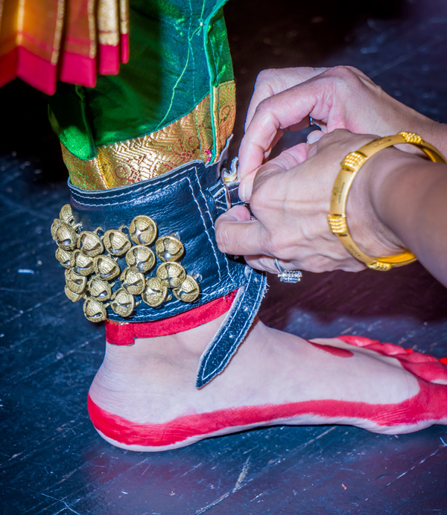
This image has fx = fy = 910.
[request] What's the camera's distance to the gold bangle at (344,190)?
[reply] 47.5 cm
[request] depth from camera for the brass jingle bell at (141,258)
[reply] 56.1 cm
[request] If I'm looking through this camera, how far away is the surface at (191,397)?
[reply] 62.3 cm
